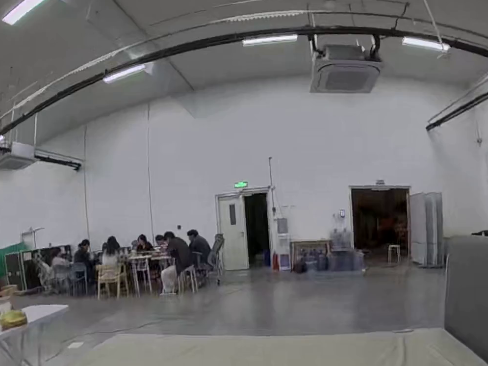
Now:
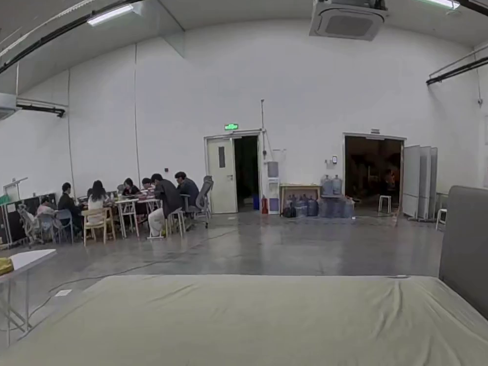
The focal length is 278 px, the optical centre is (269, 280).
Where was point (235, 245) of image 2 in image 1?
[246, 301]
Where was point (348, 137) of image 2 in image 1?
[354, 189]
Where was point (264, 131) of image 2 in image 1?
[272, 188]
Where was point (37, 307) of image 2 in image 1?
[49, 357]
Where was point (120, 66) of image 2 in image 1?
[134, 123]
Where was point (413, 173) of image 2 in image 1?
[419, 221]
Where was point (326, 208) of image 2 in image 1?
[336, 262]
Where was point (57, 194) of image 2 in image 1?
[72, 247]
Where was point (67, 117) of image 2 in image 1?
[84, 171]
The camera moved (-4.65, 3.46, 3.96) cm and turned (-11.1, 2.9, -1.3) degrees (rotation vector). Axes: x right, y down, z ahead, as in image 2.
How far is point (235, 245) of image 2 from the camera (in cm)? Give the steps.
Match in image 1: (246, 301)
Lens distortion: small
With the camera's turn undone = (246, 301) rotated by (11.1, -2.9, 1.3) degrees = (232, 246)
Shift in x = 232 - 235 = -3 px, too small to triangulate
Depth by eye ≈ 434.3 cm
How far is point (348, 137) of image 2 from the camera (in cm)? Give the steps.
Match in image 1: (354, 189)
Lens distortion: too large to triangulate
Depth by eye ≈ 634.2 cm
